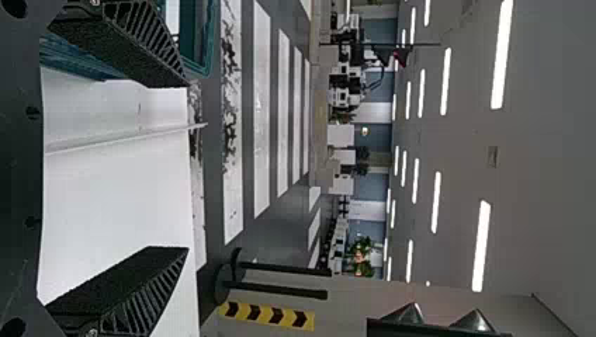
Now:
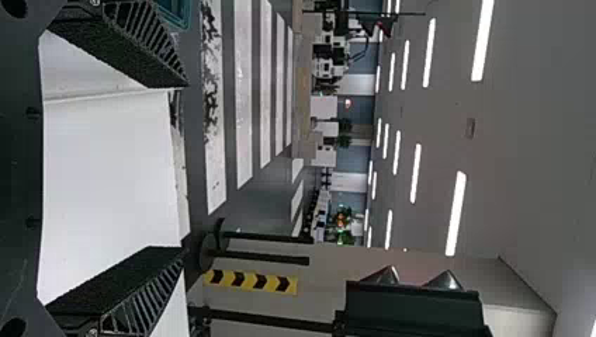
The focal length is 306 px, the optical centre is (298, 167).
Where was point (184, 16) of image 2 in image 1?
[206, 64]
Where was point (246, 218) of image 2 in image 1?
[263, 247]
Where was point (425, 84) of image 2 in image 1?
[442, 112]
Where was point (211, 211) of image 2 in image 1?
[228, 241]
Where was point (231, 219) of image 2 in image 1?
[247, 249]
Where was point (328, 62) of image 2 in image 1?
[344, 91]
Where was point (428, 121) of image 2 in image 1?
[447, 149]
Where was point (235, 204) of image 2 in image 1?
[252, 233]
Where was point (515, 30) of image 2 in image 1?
[534, 58]
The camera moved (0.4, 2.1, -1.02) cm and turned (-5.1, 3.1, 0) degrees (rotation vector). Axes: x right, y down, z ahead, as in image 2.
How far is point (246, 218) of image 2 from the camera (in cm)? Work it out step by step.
Match in image 1: (263, 247)
Lens distortion: small
Without the rotation = (263, 247) rotated by (5.1, -3.1, 0) degrees = (247, 219)
Shift in x = 247 − 246 = 1 px, too small to triangulate
Depth by eye ≈ 370.4 cm
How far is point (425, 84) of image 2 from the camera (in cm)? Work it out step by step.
Match in image 1: (442, 112)
Lens distortion: small
Without the rotation = (442, 112) rotated by (5.1, -3.1, 0) degrees = (425, 85)
Shift in y = 85 − 84 = 1 px, too small to triangulate
Depth by eye ≈ 607.5 cm
